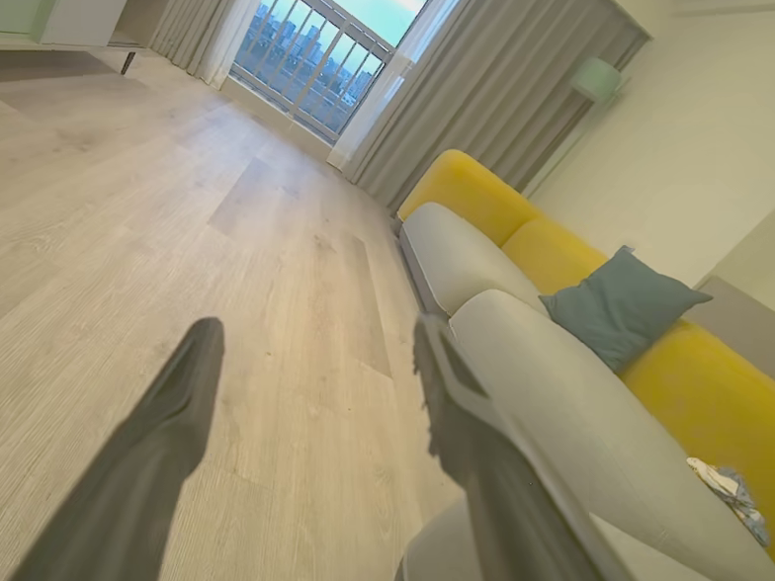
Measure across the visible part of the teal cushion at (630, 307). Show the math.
Actual size ≈ 37.7 cm
Endpoints: (598, 268), (658, 340)
Size in the image = √((658 − 598)² + (340 − 268)²) = 94 px
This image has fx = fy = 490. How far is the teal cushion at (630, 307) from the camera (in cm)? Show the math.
Depth = focal length × actual size ÷ size in the image = 490 × 37.7 ÷ 94 = 196.5 cm
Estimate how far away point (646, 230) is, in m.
2.514
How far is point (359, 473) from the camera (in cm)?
102.9
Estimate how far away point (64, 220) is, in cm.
113.4
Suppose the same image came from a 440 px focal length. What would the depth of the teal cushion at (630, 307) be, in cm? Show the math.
Depth = focal length × actual size ÷ size in the image = 440 × 37.7 ÷ 94 = 176.5 cm
